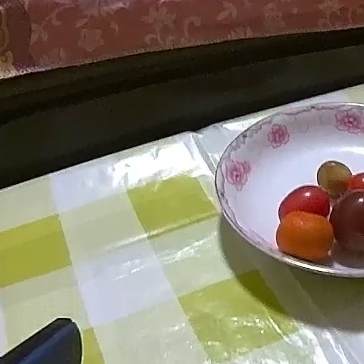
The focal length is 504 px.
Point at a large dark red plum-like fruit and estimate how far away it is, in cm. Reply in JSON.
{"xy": [360, 221], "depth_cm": 30.0}
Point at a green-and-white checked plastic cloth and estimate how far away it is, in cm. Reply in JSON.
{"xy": [127, 239], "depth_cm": 34.8}
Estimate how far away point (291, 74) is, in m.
0.453
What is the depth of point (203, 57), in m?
0.424
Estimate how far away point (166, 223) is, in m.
0.358
